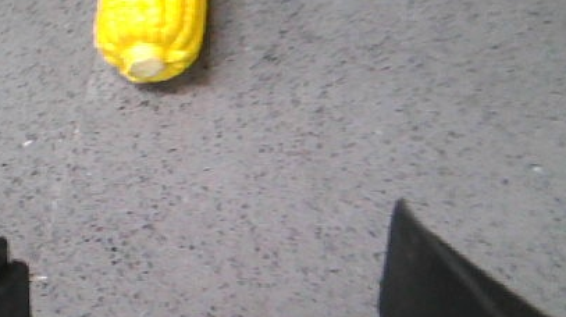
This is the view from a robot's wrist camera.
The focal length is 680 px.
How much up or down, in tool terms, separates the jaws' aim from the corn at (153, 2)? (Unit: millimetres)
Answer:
6 up
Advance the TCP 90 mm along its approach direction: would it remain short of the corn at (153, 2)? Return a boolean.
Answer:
true
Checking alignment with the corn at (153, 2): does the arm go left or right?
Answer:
left
